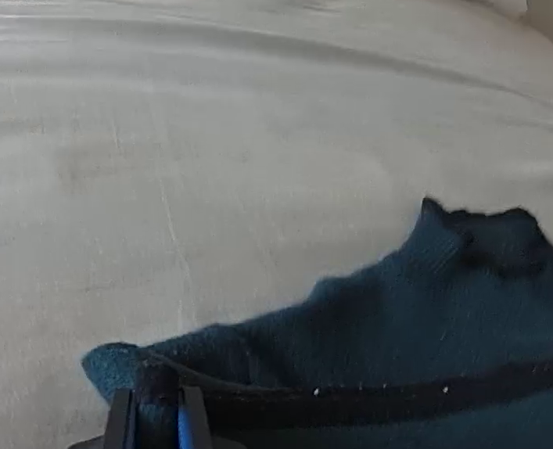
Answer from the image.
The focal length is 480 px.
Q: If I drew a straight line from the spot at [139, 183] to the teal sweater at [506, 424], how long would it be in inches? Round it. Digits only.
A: 9
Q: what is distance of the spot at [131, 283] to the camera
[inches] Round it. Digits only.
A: 8
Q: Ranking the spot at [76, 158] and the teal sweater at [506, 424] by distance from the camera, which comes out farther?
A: spot at [76, 158]
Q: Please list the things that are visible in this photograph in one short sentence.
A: A dark teal garment with a black band, a pale fabric surface beneath it, and part of a gripper are visible.
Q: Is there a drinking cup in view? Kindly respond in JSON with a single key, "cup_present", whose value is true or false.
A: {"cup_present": false}
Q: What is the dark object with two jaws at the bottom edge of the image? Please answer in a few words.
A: A gripper.
